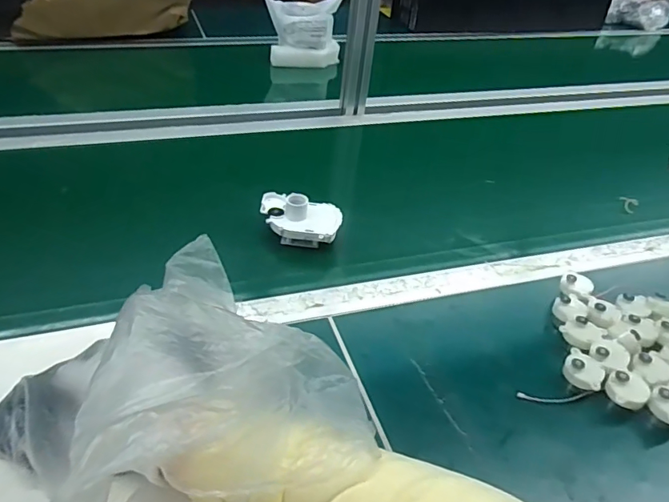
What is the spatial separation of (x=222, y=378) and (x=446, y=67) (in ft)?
5.061

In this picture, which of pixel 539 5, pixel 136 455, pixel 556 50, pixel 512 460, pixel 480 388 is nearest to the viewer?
pixel 136 455

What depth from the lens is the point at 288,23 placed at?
3.514 feet

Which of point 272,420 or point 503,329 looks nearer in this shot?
point 272,420

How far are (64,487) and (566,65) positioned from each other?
188.7 cm

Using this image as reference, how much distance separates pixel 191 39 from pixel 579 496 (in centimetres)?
126.3

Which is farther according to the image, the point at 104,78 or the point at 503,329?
the point at 104,78

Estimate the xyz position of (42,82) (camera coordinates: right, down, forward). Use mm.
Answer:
(-667, -384, 1047)

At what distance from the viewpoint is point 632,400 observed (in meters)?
0.454

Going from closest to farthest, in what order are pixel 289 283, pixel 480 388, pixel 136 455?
1. pixel 136 455
2. pixel 480 388
3. pixel 289 283

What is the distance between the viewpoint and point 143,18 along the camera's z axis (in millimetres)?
1127

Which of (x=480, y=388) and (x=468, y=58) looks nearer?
(x=480, y=388)

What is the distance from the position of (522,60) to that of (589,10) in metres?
0.229

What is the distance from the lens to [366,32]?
0.831m

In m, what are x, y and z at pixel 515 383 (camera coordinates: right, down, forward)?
(0.166, 0.122, 0.480)

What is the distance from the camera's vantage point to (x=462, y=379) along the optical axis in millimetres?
480

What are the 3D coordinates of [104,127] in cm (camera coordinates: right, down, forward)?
(-41.5, -22.1, 84.0)

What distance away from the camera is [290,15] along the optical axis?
1.088m

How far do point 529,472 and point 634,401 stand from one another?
0.392ft

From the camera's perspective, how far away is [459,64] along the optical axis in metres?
1.626

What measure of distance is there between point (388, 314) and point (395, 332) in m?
0.026

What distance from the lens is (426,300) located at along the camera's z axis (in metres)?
0.560

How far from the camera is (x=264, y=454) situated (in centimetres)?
27.8
